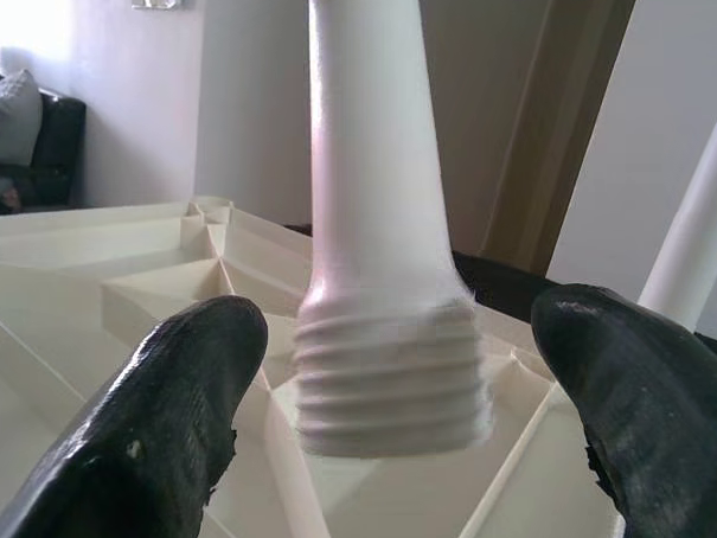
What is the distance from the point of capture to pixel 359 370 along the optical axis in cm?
9.2

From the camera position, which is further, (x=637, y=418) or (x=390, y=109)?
(x=390, y=109)

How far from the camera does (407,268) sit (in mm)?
99

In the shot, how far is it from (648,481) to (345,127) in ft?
0.276

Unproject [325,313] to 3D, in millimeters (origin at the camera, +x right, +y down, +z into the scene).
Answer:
(-7, 9, 96)

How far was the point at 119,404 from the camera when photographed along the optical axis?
0.061m

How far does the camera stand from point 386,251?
0.328 ft

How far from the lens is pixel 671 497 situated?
0.211 ft

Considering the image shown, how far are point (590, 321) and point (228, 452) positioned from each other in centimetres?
6.4

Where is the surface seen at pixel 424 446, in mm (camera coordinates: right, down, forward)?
(13, 33, 91)

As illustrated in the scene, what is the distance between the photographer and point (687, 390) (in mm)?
62

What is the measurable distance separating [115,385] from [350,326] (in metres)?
0.043

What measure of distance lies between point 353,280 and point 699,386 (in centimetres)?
6.0

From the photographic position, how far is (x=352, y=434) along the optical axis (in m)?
0.091

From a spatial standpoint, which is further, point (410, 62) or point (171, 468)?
point (410, 62)

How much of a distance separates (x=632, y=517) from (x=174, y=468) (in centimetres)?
6.6

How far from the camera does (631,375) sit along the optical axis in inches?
2.77

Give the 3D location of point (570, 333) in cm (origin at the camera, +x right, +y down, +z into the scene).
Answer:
(3.8, 1.2, 8.6)

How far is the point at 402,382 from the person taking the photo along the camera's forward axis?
9.2 centimetres

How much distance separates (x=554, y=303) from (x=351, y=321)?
0.039m

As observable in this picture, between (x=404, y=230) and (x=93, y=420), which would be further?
(x=404, y=230)
